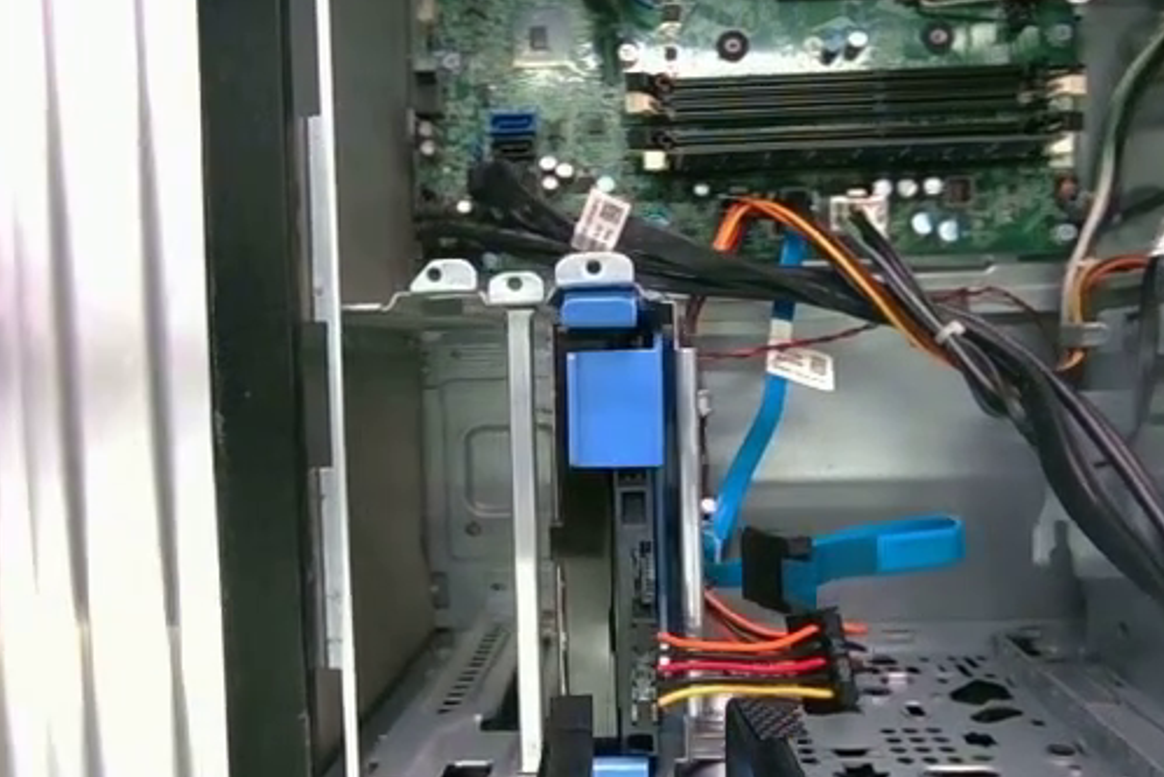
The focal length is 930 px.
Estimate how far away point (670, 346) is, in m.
0.220
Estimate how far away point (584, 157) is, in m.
0.347
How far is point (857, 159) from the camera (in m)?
0.330
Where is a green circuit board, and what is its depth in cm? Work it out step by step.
Location: (509, 38)
Edge pixels: (416, 36), (1076, 36)
Size in pixels = 1076 − 416 = 660 px
Actual size ≈ 24.4 cm
Depth = focal length × actual size / size in pixels = 930 × 24.4 / 660 = 34.4 cm
